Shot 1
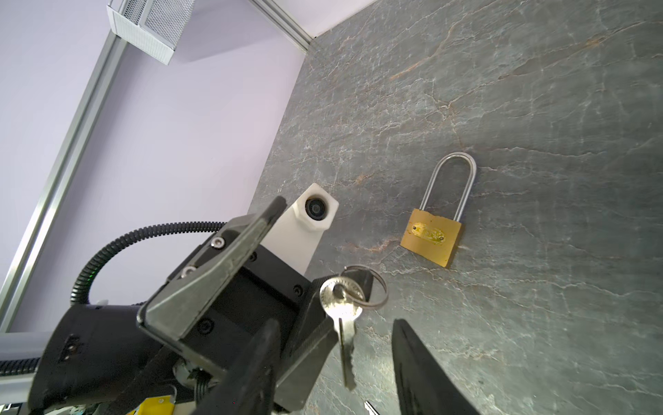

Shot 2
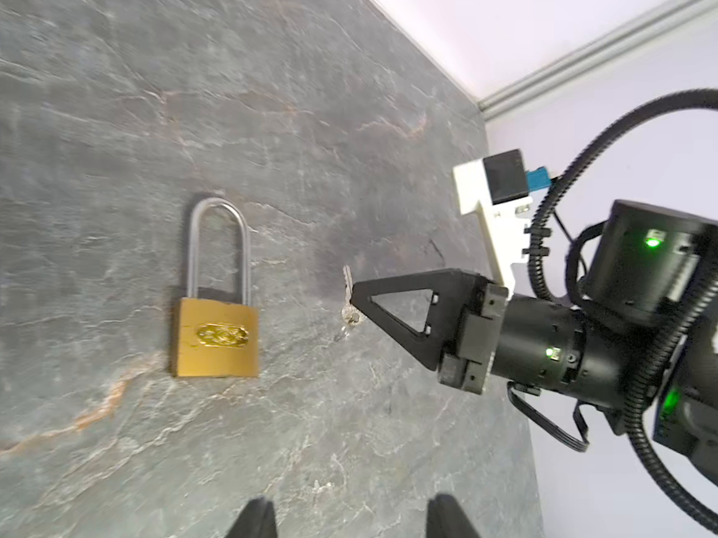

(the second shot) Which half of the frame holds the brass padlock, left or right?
left

